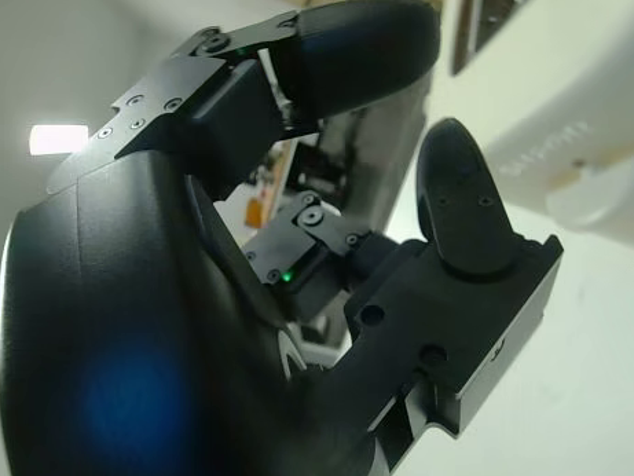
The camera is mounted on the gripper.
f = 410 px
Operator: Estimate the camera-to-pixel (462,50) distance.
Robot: 219 mm
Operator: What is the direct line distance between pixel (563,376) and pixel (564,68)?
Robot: 243 mm
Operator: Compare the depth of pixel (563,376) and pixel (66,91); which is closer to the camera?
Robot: pixel (563,376)
